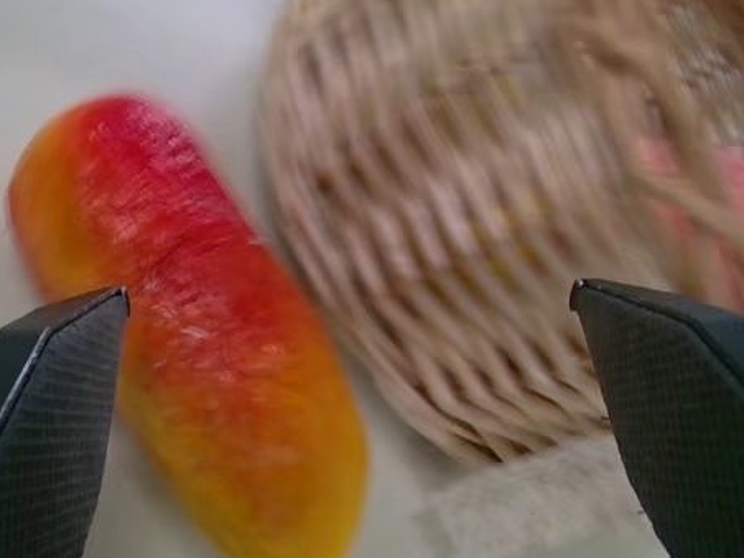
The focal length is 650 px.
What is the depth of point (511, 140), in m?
0.15
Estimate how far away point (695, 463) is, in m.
0.07
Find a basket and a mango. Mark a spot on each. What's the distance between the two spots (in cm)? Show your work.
Basket: pixel (483, 60), depth ~ 14.8 cm
Mango: pixel (234, 392), depth ~ 12.4 cm
Difference across the image ~ 9.0 cm
Depth difference = 14.8 - 12.4 = 2.4 cm
Straight-line distance = sqrt(difference across the image**2 + depth difference**2) = sqrt(9.0**2 + 2.4**2) = 9.3 cm
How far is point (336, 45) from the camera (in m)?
0.17
